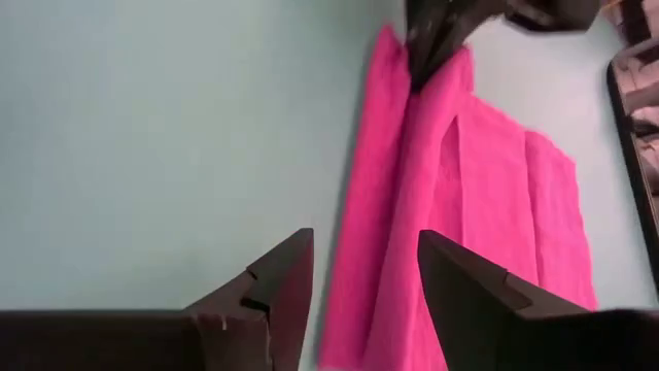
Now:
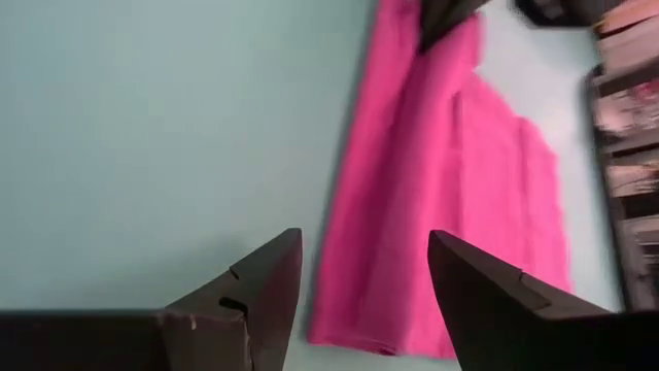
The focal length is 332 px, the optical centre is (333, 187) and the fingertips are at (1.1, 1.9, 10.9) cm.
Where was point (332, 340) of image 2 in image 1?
[338, 365]
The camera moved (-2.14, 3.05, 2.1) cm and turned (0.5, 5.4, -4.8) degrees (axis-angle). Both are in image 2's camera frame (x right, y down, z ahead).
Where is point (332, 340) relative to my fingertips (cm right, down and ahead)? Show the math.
In image 1: (338, 365)
Lens distortion: small
Without the rotation = (338, 365) rotated by (-0.5, -5.4, 4.8) degrees = (291, 368)
Parallax in x = 291 - 332 = -41 px
Pixels from centre = 291 - 333 = -42 px
Depth = (focal length · move right - pixels from centre · move ahead) / parallax = (332 · (-2.14) - (-42) · 2.1) / (-41) = (-710.48 - (-88.2)) / (-41) = -622.28 / (-41) = 15.2 cm
Right of the camera = (x - centre x) · depth / focal length = (332 - 333) · 15.2 / 332 = 0.0 cm
Down from the camera = (y - centre y) · depth / focal length = (340 - 187) · 15.2 / 332 = 7.0 cm
From the fingertips = (right, down, depth) - fingertips = (0.0, 7.0, 15.2) - (1.1, 1.9, 10.9) = (-1.1, 5.1, 4.3) cm
Would the fingertips close on that exact spot? no
